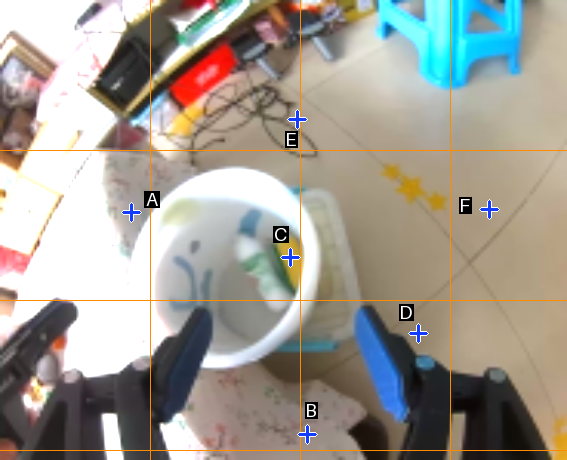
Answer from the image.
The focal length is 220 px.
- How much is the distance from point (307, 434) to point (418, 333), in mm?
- 242 millimetres
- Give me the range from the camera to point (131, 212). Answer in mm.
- 287 millimetres
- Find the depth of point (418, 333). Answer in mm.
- 332 millimetres
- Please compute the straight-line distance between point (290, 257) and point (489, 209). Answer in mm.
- 404 millimetres
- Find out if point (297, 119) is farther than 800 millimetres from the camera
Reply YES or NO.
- NO
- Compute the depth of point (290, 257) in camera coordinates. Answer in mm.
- 262 millimetres
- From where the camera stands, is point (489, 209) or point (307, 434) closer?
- Point (307, 434)
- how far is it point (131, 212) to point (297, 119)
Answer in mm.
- 428 millimetres
